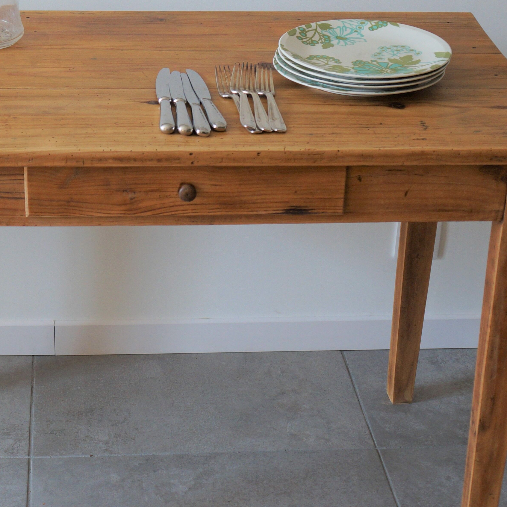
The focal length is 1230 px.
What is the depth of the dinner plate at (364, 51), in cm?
171.3
